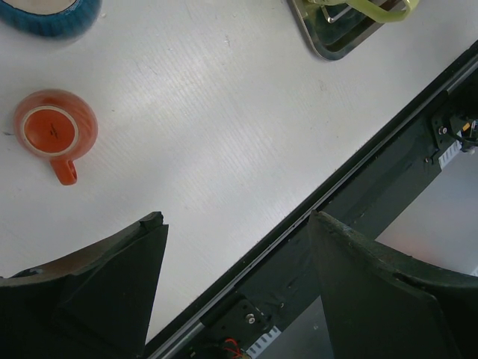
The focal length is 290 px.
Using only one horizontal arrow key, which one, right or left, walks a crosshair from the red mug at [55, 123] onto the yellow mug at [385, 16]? right
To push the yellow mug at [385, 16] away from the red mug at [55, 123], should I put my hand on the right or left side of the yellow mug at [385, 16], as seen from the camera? left
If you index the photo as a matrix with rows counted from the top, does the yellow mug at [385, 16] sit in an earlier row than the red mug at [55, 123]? yes
